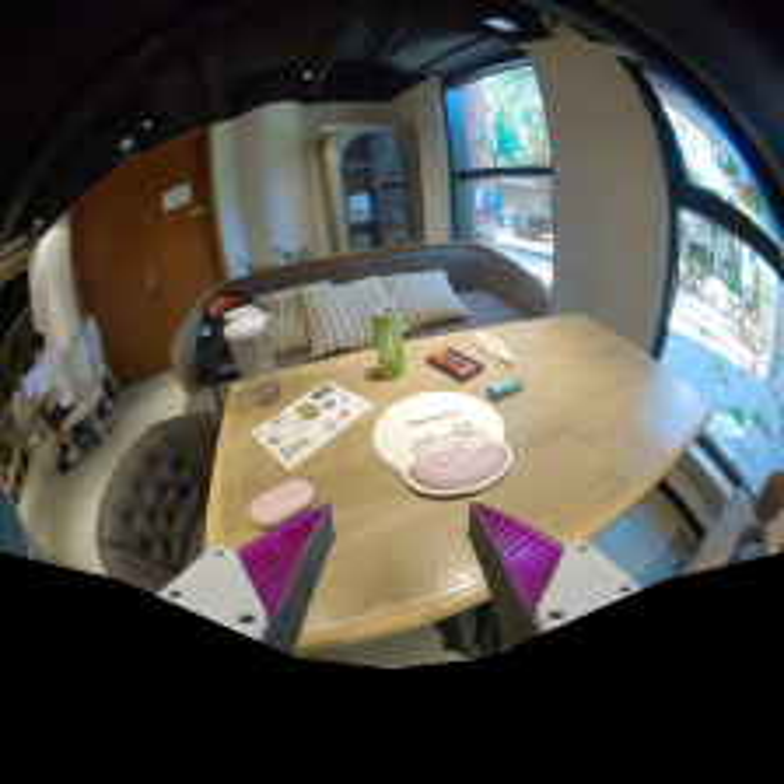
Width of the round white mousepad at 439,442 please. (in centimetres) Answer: 21.1 cm.
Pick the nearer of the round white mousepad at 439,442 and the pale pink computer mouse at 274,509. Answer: The pale pink computer mouse.
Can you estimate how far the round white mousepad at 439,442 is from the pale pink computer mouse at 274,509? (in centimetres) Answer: 28.1 cm.
